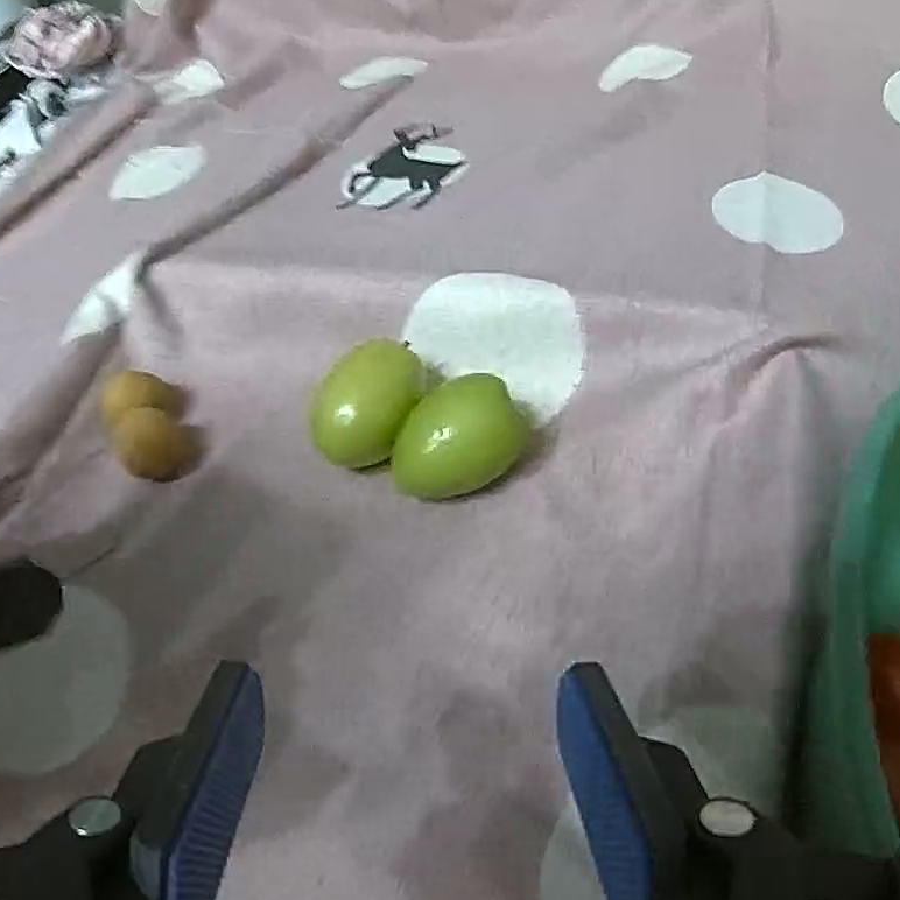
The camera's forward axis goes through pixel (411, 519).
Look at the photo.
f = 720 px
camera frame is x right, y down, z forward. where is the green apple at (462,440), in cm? 1.3, -1.8, 21.3
